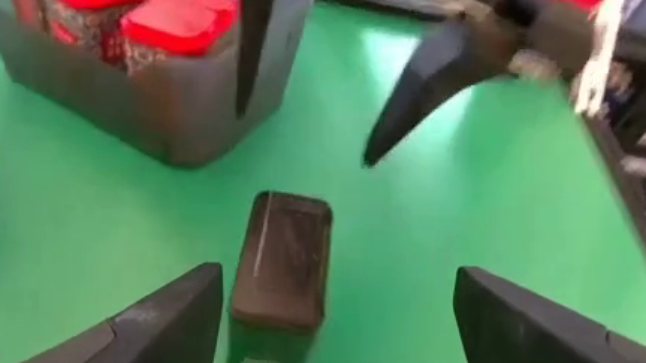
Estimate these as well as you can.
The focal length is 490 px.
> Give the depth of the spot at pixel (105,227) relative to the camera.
25.7 centimetres
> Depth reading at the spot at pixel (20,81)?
32.6 centimetres
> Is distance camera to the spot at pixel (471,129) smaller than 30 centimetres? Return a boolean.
false
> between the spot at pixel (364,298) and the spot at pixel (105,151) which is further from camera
the spot at pixel (105,151)
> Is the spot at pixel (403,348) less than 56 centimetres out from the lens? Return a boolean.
true
